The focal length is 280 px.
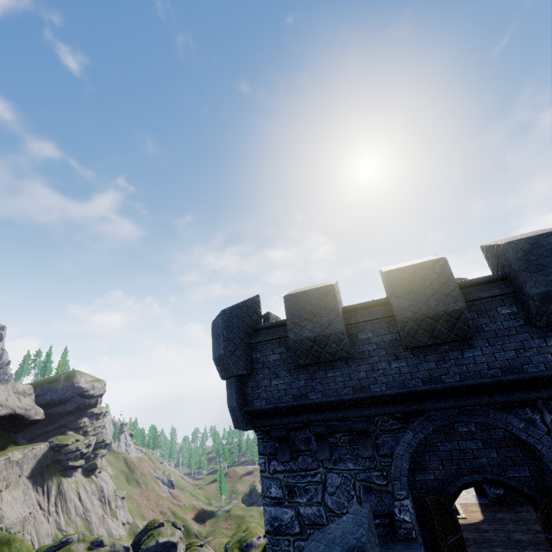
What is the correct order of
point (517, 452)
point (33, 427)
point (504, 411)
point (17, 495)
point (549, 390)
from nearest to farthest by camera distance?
point (549, 390) < point (504, 411) < point (517, 452) < point (17, 495) < point (33, 427)

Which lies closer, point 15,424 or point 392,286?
point 392,286

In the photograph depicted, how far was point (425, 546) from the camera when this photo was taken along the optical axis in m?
6.29

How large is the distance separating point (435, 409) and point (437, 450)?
5.82 ft

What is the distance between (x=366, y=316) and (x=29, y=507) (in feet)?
258

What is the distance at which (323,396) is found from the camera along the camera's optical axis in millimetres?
6660

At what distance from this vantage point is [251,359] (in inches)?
298

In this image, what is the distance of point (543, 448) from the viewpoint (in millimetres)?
5324

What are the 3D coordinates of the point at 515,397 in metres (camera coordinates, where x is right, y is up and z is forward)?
(4.73, -2.39, 5.45)

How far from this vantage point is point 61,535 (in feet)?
180

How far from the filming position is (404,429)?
6270 millimetres

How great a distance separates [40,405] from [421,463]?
87.6 m

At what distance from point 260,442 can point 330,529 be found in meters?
2.82

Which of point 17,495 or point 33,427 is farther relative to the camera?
point 33,427

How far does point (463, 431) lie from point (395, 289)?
12.8 ft

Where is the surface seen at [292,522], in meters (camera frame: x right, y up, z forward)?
(0.39, -5.77, 6.47)

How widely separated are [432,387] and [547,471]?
2850 mm

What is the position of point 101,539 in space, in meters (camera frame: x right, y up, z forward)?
(-20.65, -31.15, 32.62)

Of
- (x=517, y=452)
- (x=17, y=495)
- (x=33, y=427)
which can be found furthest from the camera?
(x=33, y=427)

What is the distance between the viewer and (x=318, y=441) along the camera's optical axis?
6715 millimetres

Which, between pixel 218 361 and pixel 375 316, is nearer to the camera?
pixel 375 316

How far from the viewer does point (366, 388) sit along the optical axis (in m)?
6.38

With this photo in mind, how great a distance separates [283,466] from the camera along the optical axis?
692 cm
